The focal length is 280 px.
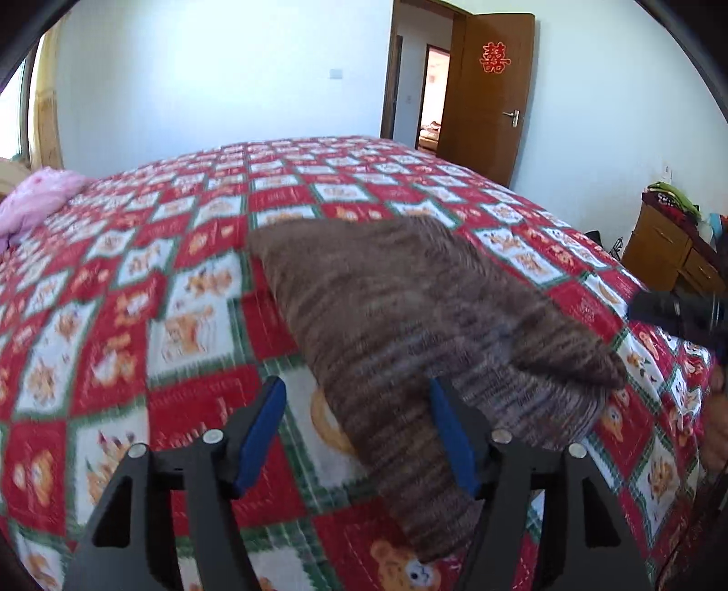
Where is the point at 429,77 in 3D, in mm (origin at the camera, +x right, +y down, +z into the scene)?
(1156, -3617, 3088)

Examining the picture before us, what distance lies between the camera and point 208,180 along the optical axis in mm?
501

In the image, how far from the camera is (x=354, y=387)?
116 millimetres

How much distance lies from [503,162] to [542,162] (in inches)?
13.82

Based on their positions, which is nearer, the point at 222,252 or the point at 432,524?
the point at 432,524

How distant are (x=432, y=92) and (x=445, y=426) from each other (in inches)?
186.84

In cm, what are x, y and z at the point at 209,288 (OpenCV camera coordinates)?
(-12.9, -1.8, 22.3)

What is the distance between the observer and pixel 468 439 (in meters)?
0.072

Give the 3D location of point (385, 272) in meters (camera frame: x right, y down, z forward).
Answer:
(0.019, -0.023, 0.174)

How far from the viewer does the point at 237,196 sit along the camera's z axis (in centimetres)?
39.5

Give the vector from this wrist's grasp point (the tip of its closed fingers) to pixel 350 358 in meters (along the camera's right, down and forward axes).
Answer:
(-0.002, -0.013, -0.007)

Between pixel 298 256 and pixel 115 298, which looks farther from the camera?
pixel 115 298

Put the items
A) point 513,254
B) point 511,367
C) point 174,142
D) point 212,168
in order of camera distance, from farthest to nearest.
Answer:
point 174,142 > point 212,168 > point 513,254 > point 511,367

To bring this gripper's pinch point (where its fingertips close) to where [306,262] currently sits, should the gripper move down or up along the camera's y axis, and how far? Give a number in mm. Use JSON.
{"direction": "up", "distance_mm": 64}

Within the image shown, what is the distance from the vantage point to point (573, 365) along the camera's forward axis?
0.147 metres

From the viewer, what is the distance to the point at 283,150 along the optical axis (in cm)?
78.2

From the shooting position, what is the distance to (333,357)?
12.7 centimetres

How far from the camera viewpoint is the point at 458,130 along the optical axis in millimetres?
2158

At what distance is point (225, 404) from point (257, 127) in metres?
2.081

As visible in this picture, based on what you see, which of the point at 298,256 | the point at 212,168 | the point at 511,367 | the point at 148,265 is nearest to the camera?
the point at 511,367

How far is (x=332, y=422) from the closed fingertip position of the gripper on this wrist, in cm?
3.1

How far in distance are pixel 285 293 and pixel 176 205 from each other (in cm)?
40.9

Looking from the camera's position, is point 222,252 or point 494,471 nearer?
point 494,471

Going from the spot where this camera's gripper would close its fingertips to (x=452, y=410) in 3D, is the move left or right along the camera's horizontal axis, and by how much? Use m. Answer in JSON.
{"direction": "right", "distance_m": 0.034}

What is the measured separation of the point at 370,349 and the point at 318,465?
0.065 m

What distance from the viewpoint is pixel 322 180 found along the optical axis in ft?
1.519

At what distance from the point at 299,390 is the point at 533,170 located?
2.408m
